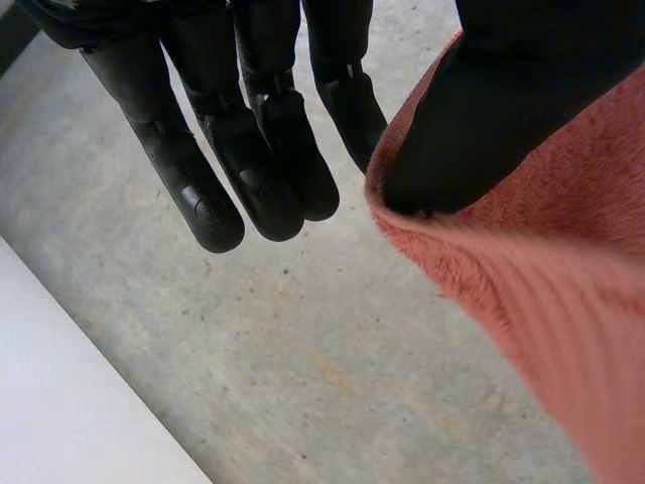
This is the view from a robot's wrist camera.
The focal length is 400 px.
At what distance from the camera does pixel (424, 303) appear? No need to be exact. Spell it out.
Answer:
twenty inches
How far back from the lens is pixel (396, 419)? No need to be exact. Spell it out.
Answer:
nineteen inches
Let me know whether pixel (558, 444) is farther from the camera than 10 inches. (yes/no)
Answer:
yes
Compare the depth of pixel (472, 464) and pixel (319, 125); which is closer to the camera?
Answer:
pixel (472, 464)
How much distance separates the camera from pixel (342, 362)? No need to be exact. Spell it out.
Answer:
twenty-one inches
